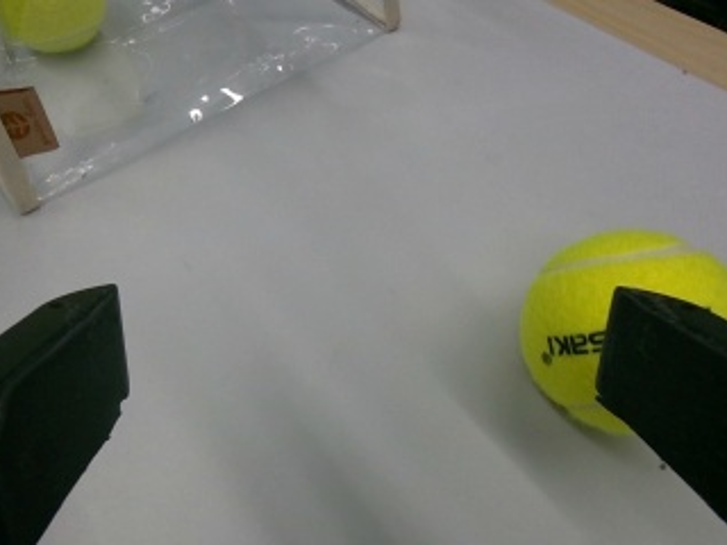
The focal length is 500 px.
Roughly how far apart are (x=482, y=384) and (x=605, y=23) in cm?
30.5

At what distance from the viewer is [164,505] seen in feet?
0.54

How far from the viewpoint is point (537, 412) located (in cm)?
18.9

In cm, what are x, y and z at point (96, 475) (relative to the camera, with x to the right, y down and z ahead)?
(-9.5, 7.2, 16.6)

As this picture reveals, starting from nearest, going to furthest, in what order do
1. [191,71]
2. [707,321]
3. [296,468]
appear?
[707,321]
[296,468]
[191,71]

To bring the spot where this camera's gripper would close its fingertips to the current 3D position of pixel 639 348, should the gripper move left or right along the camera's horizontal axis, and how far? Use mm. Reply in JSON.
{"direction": "right", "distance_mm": 47}

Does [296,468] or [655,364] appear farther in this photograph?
[296,468]

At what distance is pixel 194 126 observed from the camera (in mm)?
264

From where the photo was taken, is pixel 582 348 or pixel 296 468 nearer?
pixel 582 348

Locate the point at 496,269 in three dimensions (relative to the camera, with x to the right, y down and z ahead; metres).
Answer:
(0.058, -0.001, 0.223)

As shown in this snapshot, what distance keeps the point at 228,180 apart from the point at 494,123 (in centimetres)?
14.6

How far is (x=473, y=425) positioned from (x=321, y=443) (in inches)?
2.21

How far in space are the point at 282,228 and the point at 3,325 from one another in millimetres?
127

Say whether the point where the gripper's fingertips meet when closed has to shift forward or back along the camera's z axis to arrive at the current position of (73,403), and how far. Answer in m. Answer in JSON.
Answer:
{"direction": "back", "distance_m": 0.045}

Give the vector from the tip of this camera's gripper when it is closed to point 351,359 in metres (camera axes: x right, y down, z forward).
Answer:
(-0.004, 0.028, 0.083)

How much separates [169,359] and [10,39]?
0.768 feet

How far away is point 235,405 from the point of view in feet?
0.60

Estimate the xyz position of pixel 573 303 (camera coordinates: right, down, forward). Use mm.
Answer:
(63, 9, 155)

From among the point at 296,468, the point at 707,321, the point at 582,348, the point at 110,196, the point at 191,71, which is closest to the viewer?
the point at 707,321

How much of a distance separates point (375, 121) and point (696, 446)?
0.23m

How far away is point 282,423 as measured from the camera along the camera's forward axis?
18.1cm

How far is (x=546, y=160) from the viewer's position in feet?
0.86

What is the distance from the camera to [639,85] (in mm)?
298

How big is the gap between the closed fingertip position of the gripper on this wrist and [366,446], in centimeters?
8.6

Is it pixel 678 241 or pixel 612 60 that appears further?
pixel 612 60

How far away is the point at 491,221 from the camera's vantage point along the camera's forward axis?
0.24 m

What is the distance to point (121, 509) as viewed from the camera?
16.1 centimetres
